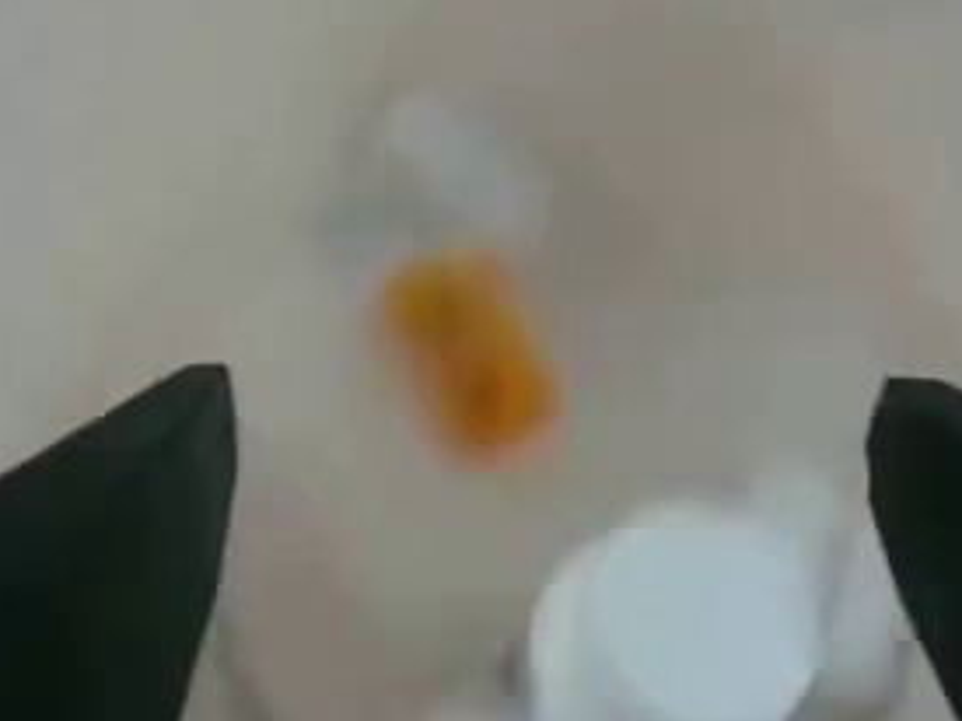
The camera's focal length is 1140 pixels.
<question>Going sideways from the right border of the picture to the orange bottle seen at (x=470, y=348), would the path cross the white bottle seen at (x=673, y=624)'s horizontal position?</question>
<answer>yes</answer>
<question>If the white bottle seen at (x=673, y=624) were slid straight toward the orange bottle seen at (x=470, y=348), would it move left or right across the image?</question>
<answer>left</answer>
